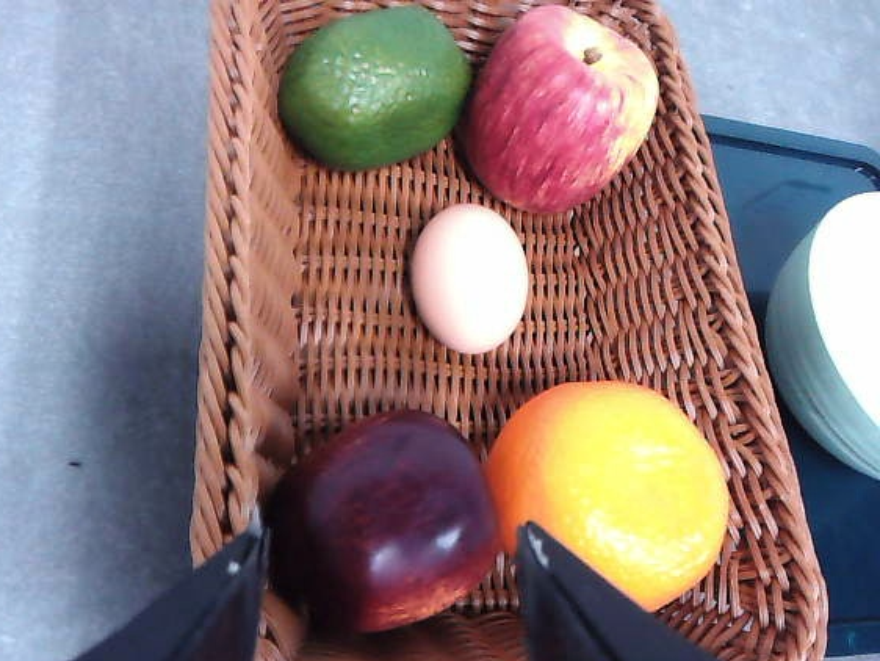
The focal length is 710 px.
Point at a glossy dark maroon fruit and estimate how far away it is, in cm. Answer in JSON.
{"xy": [384, 525], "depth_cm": 19.0}
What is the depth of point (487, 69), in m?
0.279
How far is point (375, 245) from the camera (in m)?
0.292
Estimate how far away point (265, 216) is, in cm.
23.9
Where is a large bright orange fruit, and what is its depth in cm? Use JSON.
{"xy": [603, 462], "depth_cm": 21.8}
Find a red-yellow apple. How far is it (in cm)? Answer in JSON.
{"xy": [564, 93], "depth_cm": 26.0}
